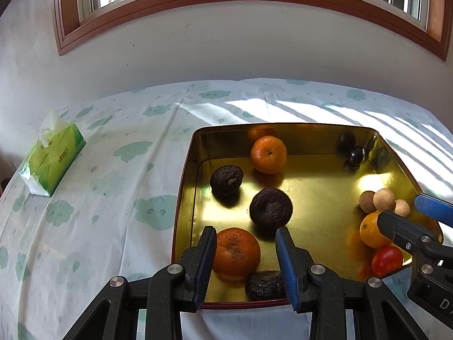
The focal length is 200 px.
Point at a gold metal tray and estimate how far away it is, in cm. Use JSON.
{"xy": [323, 186], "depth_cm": 21.5}
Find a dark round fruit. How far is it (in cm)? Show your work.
Position in the image: (271, 208)
Opposite edges: (254, 222), (287, 196)
Apparent size = √((287 − 254)² + (222 − 196)²) = 42 px
Actual size ≈ 3.7 cm
Depth = focal length × actual size / apparent size = 200 × 3.7 / 42 = 17.6 cm
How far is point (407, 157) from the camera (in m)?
0.256
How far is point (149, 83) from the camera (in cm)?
54.6
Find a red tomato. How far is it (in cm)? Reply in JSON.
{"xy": [388, 259], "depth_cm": 12.7}
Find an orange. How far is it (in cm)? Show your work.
Position in the image: (268, 150)
Opposite edges: (261, 172), (276, 137)
Apparent size = √((276 − 261)² + (172 − 137)²) = 38 px
Actual size ≈ 4.1 cm
Depth = focal length × actual size / apparent size = 200 × 4.1 / 38 = 21.6 cm
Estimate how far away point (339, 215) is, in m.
0.188
